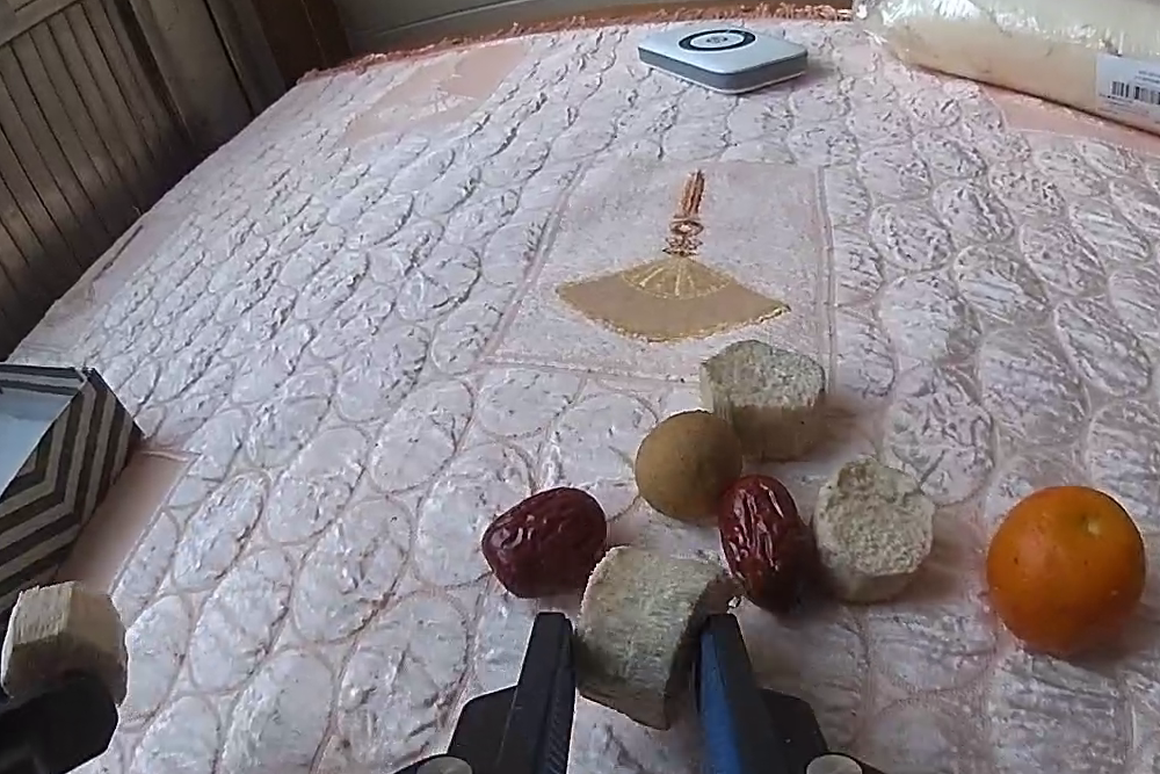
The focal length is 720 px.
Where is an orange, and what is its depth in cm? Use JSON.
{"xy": [1065, 568], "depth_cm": 11.3}
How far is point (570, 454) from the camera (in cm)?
18.6
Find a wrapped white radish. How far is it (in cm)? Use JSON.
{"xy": [1138, 80], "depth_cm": 22.6}
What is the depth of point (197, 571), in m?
0.183
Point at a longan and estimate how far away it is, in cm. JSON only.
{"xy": [688, 467], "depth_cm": 15.2}
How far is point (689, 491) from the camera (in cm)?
15.2
